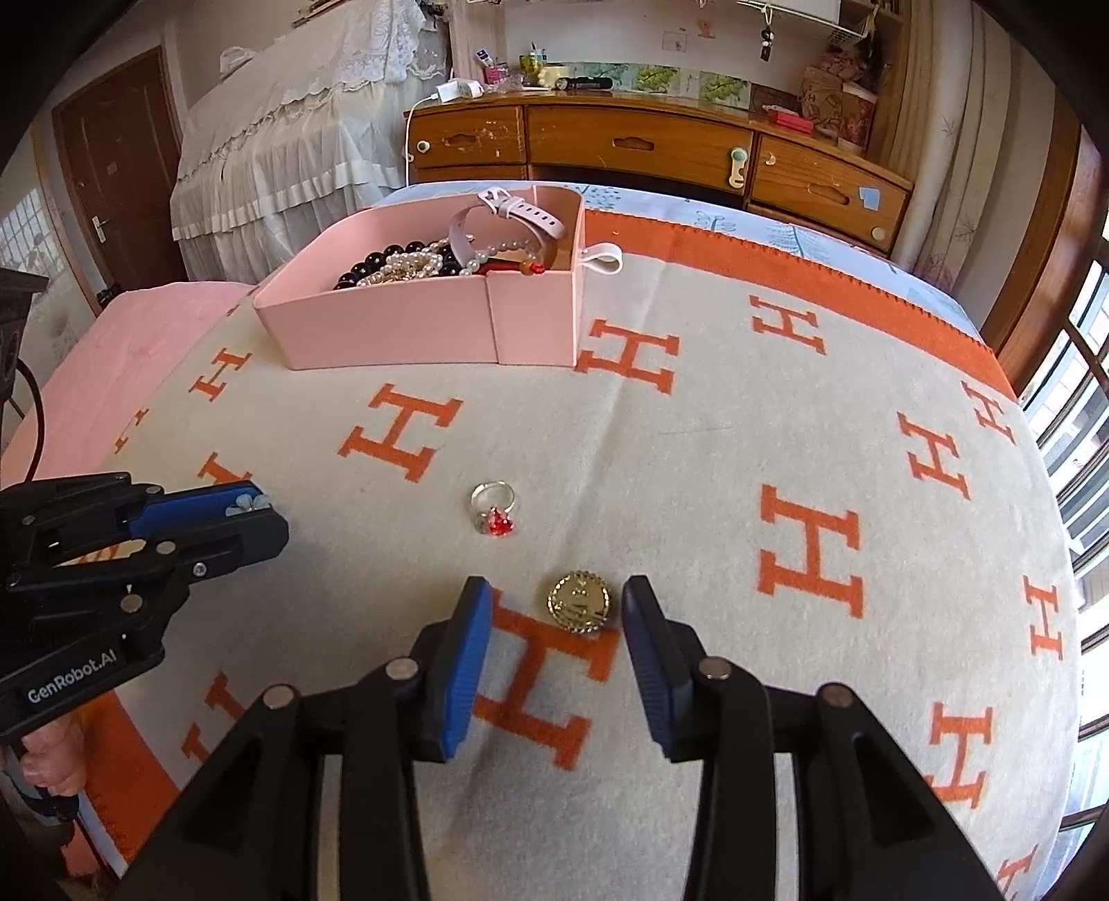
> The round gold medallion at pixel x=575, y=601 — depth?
About 13 cm
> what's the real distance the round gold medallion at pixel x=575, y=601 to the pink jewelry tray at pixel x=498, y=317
About 12 cm
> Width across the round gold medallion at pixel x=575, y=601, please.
About 2 cm
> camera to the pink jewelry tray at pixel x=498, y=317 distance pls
About 17 cm
